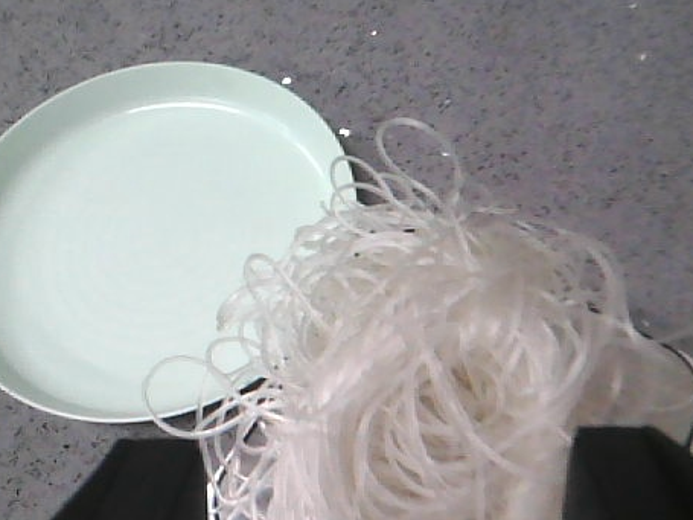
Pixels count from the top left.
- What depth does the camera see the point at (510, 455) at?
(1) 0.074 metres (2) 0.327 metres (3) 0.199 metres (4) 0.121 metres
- (3)
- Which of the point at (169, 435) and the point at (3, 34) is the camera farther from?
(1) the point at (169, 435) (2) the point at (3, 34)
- (2)
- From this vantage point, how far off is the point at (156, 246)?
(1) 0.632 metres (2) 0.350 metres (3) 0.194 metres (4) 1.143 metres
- (2)
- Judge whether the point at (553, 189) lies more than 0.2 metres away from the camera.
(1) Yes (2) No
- (1)
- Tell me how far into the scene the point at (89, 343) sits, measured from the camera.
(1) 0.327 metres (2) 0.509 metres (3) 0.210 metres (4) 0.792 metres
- (1)
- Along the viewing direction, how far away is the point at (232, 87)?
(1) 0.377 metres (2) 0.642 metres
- (1)
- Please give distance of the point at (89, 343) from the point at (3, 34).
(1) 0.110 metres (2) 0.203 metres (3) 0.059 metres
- (2)
